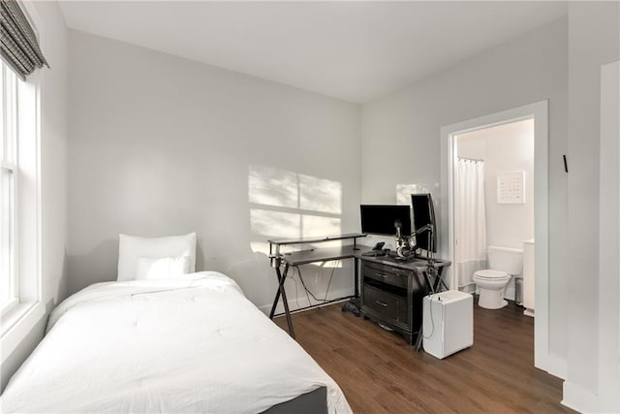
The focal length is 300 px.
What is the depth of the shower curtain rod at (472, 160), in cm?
433.2
